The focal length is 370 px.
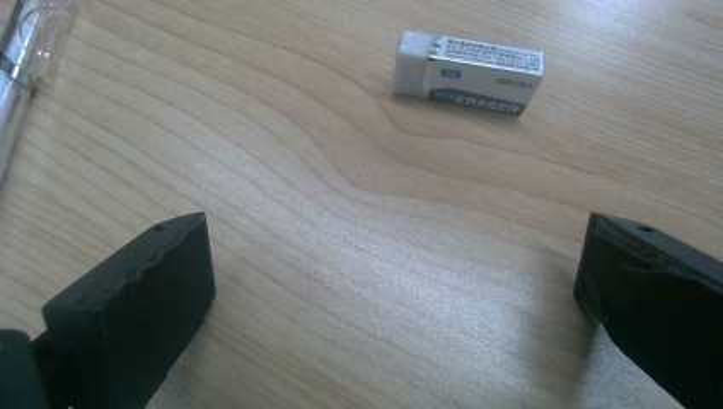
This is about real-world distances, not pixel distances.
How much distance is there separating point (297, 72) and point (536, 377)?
0.117m

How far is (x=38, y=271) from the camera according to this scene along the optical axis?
99 millimetres

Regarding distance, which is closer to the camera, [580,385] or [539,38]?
[580,385]

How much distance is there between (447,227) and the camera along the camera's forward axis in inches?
4.11

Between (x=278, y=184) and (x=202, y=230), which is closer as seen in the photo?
(x=202, y=230)

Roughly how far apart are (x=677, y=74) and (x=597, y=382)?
114 millimetres

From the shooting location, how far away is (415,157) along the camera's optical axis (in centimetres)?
11.5

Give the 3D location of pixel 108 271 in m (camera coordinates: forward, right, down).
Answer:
(0.061, -0.042, 0.011)

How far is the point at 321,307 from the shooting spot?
3.73 inches

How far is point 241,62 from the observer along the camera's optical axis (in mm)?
133

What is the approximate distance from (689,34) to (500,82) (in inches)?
3.60

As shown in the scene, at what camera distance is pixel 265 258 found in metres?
0.101

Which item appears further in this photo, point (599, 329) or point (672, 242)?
point (599, 329)

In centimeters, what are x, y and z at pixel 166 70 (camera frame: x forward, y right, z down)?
(13.2, -6.9, -4.8)

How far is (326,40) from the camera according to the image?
0.138 meters

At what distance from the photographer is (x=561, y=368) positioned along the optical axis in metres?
0.088

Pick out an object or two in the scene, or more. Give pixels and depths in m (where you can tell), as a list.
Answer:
- pen (17, 51)
- eraser (469, 74): 0.110 m

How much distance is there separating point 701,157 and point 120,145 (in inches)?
7.21
